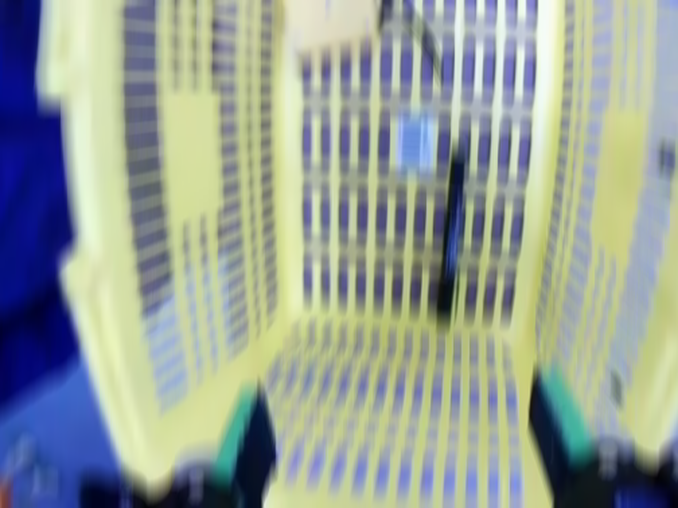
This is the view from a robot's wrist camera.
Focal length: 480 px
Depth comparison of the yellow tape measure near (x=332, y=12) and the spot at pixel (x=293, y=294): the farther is the spot at pixel (x=293, y=294).
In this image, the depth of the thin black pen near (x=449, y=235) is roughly 32.9 cm.
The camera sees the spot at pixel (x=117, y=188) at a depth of 20.0 cm.
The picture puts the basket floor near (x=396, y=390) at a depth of 30.7 cm.
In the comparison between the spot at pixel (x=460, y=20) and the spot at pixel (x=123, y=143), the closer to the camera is the spot at pixel (x=123, y=143).
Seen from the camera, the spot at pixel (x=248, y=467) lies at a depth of 11.7 cm.
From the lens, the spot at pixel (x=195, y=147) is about 25.1 cm away.
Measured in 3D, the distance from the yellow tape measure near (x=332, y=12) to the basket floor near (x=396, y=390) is 25.1 cm.
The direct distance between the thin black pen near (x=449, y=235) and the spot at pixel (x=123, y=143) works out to 22.0 cm.
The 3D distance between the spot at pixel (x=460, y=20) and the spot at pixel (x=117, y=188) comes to 23.7 cm.
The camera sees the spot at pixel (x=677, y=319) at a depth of 14.9 cm.
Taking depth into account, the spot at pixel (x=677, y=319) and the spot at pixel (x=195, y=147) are 24.1 cm apart.
